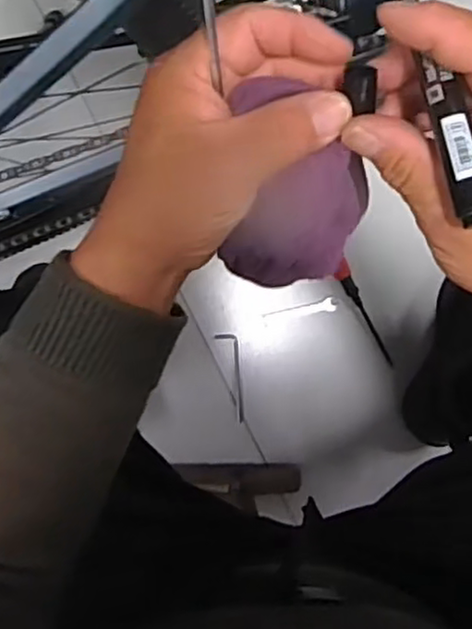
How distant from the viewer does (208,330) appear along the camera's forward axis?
2.941ft

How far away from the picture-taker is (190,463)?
2.917ft

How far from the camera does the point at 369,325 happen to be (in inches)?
35.96

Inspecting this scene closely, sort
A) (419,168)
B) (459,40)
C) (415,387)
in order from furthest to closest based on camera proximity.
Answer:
(415,387) > (419,168) > (459,40)

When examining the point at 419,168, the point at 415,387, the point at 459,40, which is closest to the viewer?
the point at 459,40

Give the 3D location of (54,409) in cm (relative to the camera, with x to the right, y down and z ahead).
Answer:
(-8.5, 4.5, 32.1)

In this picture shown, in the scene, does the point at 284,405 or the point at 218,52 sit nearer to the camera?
the point at 218,52

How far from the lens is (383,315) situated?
0.91 meters

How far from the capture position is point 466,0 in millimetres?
907

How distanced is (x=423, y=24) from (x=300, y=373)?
69.3cm

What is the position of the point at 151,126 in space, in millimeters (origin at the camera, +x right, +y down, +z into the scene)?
(-36, -81, 296)

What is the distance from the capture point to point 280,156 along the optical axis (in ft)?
0.97

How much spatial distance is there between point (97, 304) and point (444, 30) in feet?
0.61

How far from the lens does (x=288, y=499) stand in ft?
2.97

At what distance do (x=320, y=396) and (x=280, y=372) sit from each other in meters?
0.06

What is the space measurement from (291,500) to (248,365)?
0.616 ft

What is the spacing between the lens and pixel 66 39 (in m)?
0.39

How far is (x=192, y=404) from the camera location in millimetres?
895

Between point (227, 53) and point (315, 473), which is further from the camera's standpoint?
point (315, 473)

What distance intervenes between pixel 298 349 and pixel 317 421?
0.10 metres

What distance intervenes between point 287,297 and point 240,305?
64 mm

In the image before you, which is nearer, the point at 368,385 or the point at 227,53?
the point at 227,53

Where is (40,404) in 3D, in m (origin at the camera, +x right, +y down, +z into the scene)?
(-0.092, 0.042, 0.323)
